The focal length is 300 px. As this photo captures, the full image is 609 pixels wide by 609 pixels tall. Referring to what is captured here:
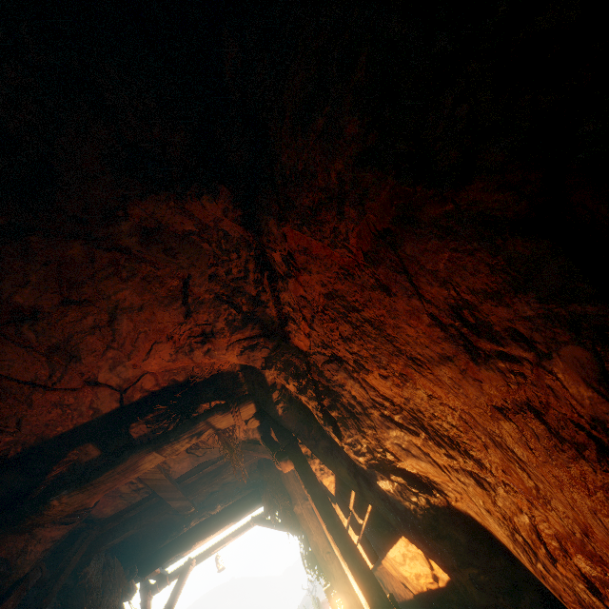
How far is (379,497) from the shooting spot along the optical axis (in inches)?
131

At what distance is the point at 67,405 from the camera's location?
391 centimetres

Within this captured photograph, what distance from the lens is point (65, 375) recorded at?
3.68 metres

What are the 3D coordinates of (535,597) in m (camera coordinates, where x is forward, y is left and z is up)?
(2.22, -1.68, -2.13)

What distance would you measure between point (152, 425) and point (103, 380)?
1432 millimetres

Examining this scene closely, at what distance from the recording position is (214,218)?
327cm

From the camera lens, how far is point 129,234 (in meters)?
3.19

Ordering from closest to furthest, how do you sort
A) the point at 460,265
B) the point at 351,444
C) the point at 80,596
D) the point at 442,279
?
the point at 460,265 → the point at 442,279 → the point at 351,444 → the point at 80,596

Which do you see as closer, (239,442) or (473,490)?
(473,490)

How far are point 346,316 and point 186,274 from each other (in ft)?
7.67

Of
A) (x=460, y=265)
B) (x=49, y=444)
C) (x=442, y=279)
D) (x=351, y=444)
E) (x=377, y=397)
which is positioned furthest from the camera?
(x=49, y=444)

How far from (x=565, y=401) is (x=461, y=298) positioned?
402 millimetres

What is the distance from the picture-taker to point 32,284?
302cm

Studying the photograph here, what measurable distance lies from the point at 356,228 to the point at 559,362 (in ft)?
3.33

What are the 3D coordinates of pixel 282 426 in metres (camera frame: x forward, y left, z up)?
(4.59, 0.34, -1.84)

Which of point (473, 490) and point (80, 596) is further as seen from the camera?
point (80, 596)

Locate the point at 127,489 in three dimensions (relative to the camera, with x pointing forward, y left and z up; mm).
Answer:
(5402, 3132, -3284)

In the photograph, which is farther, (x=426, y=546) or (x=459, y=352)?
(x=426, y=546)

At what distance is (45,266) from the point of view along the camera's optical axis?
9.90 feet

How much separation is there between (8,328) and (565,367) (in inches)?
170

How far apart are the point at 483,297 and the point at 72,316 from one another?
3.95m

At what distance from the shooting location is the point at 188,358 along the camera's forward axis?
4.18 meters

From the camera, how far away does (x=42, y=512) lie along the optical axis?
370cm
